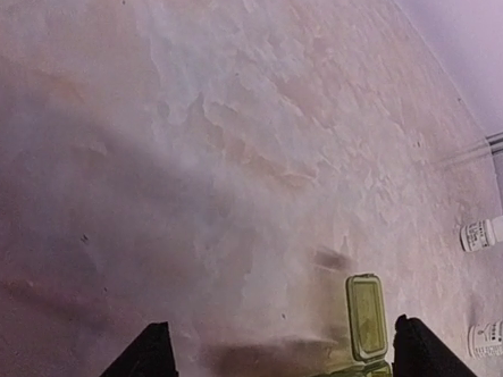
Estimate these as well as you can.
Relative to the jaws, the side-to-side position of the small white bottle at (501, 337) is 21 cm to the right.
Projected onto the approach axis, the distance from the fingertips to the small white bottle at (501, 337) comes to 13 cm.
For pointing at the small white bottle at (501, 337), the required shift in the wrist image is down.
